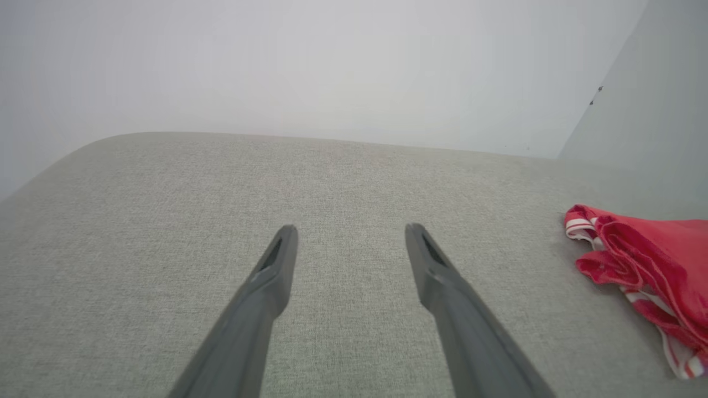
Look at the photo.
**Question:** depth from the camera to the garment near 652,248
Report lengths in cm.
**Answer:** About 22.2 centimeters.

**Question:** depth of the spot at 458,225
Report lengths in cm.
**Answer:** About 27.7 centimeters.

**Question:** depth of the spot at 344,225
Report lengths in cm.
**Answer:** About 26.1 centimeters.

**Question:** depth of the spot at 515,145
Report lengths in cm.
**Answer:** About 70.9 centimeters.

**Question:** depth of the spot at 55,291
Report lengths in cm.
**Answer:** About 18.6 centimeters.

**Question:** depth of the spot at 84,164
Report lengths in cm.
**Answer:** About 33.6 centimeters.

